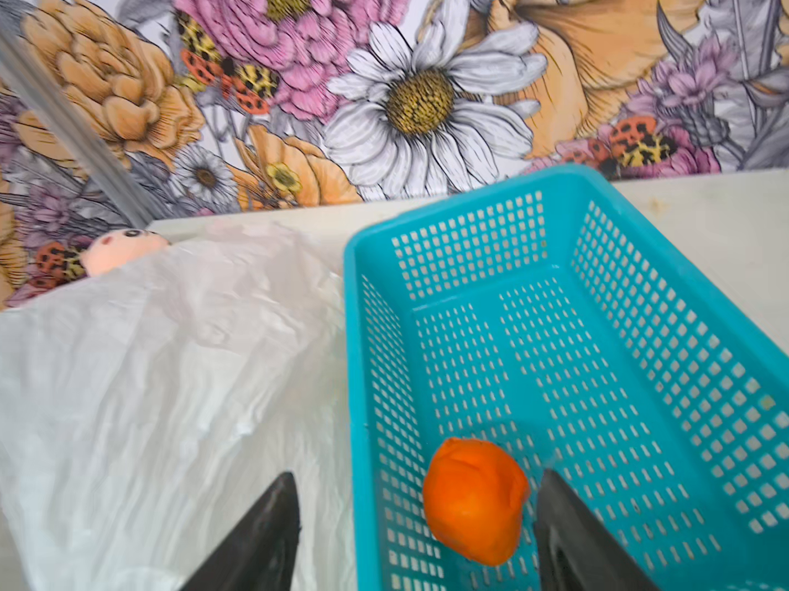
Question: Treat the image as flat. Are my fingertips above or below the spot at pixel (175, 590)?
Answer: The fingertips appear above the spot at pixel (175, 590) in the image.

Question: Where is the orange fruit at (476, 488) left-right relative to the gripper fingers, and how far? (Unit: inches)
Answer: 1.5 in right, approximately.

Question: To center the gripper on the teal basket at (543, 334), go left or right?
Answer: It's right for the teal basket at (543, 334).

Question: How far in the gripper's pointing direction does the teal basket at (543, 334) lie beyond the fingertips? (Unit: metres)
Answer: 0.253 m or so.

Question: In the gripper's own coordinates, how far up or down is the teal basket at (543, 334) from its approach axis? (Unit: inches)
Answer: You'd move 5.2 in down.

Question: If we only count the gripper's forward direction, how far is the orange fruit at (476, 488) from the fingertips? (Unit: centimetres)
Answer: 9.4 cm ahead.

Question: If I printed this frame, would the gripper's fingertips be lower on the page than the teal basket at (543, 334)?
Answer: Yes.

